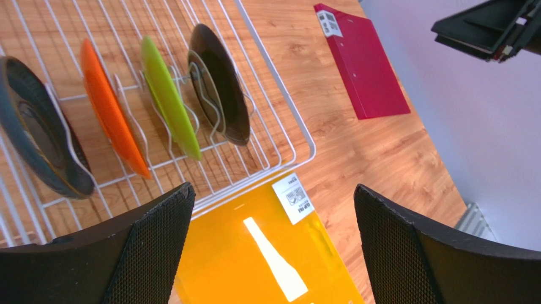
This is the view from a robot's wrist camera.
When adding a border on one side to centre the orange plate located at <102, 96>, which side gets the border, left or right?
Answer:
left
When the orange plate located at <102, 96> is dragged toward the photo's centre, which side of it leads, right or left?
Answer:
right
Does the left side of the frame lie nearer to the lime green plate located at <166, 96> than the right side does?
Answer:
yes
If one sentence says the lime green plate located at <166, 96> is not left of centre and another says the lime green plate located at <166, 96> is not right of centre, which sentence is wrong, the first or the second?
Answer:
the first
